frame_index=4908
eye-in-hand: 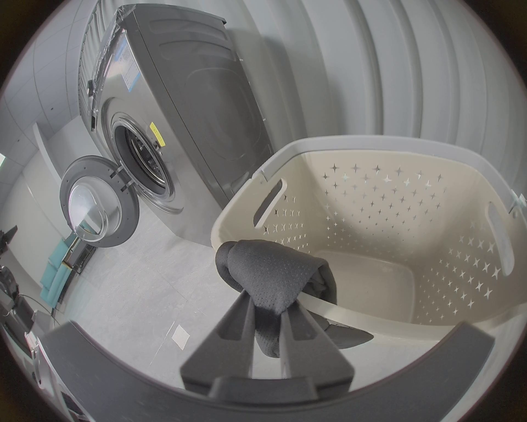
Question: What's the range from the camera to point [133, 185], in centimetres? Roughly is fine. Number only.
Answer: 51

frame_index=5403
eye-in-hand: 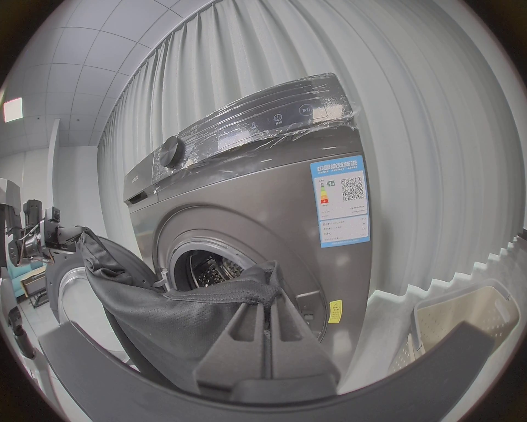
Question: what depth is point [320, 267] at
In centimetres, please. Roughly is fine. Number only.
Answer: 19

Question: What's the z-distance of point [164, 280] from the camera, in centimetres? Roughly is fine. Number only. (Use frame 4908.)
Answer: 59

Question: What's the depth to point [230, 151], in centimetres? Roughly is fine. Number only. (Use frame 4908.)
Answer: 36

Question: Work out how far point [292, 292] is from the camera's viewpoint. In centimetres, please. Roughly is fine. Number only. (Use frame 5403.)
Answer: 22

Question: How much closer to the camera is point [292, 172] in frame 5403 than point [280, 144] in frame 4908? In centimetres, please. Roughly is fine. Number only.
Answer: 49

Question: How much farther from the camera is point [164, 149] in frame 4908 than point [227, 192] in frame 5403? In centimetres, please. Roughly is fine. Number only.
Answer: 5

